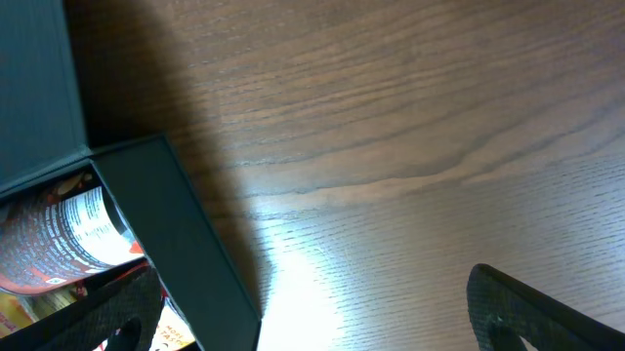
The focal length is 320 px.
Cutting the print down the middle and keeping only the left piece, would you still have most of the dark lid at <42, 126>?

Yes.

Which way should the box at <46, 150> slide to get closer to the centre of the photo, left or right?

Right.

